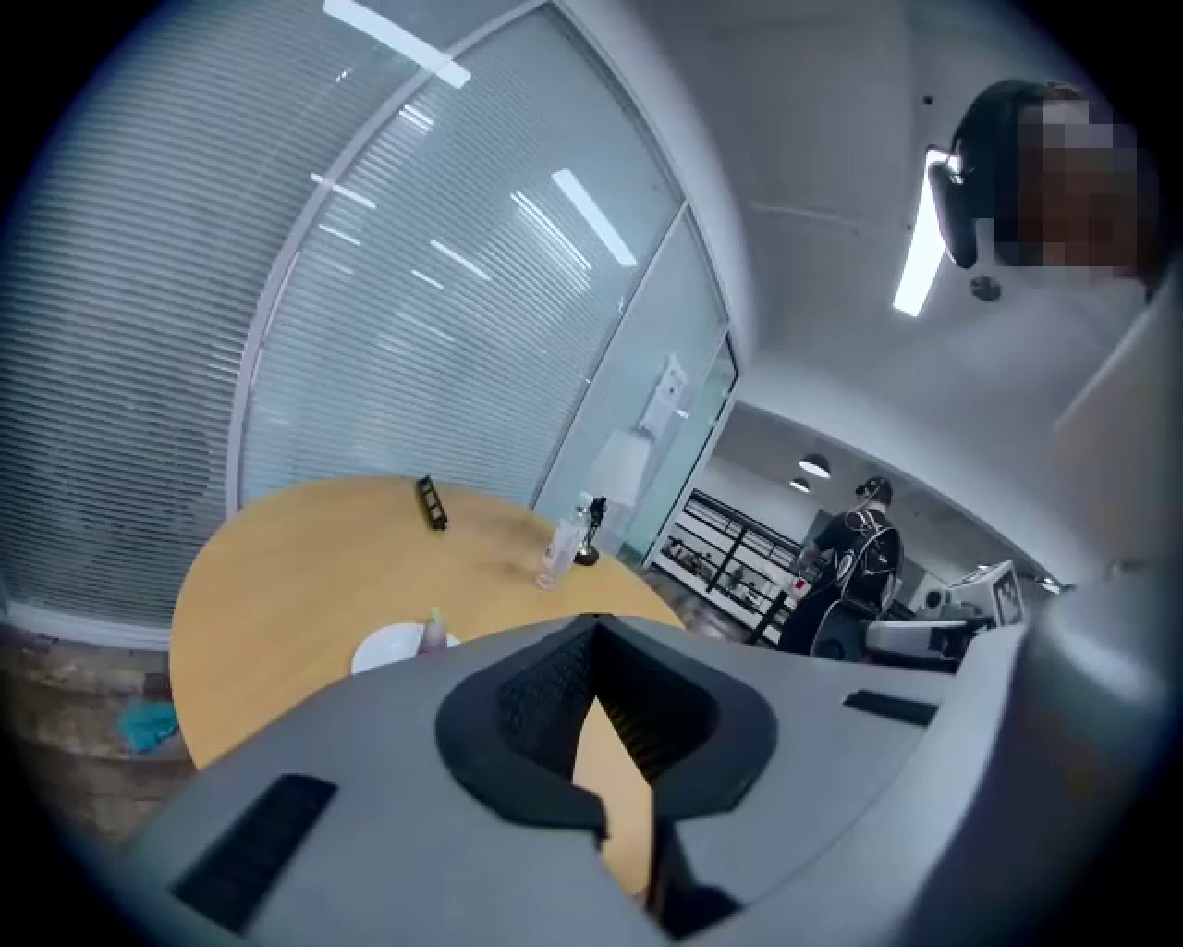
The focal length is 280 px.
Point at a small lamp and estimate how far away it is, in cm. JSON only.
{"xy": [614, 478], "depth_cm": 73.5}
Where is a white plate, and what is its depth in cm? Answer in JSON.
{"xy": [396, 642], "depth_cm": 29.0}
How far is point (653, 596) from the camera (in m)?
0.779
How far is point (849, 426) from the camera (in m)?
2.046
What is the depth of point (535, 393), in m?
1.012
